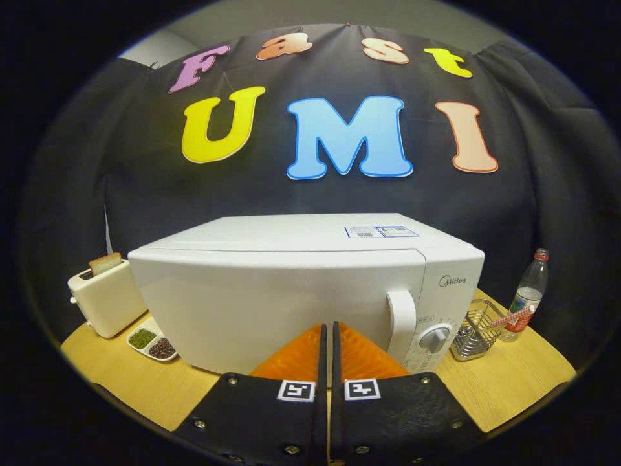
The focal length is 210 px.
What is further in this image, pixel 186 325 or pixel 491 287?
pixel 491 287

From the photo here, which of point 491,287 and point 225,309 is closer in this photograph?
point 225,309

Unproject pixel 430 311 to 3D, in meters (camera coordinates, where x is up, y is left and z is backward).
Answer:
(-0.080, -0.106, -0.155)

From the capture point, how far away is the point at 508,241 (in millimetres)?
423

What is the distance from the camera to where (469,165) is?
1.454 feet

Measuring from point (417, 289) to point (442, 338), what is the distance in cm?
6.9

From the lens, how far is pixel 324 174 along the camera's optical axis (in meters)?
0.548

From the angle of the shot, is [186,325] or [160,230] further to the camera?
[160,230]

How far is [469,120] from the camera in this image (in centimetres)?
42.1

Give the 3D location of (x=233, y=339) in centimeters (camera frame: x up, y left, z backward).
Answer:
(-12.5, 8.4, -18.4)

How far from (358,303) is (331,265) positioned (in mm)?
43

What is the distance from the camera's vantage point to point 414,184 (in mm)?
501

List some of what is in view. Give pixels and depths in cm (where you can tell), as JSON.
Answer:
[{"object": "table", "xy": [506, 382]}, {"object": "door handle", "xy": [401, 323], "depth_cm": 13.2}]

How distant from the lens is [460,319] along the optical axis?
15.7 cm

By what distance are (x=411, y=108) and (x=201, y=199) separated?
705mm

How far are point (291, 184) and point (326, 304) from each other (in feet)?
1.528

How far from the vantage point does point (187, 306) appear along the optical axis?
6.97 inches

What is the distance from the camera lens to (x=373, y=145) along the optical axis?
0.511 m
